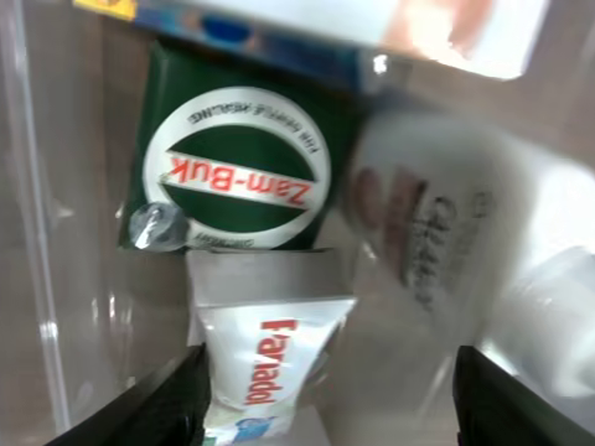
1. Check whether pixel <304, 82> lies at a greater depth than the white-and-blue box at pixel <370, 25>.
yes
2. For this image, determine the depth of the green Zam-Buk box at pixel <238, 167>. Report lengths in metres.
I'd estimate 0.127 metres.
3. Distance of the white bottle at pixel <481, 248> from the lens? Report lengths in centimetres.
Around 8.5 centimetres.
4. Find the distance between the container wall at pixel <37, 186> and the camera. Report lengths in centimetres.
That's 14.1 centimetres.
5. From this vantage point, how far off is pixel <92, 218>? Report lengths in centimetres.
Pixel <92, 218> sits about 15.2 centimetres away.
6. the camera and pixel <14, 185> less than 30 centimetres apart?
yes
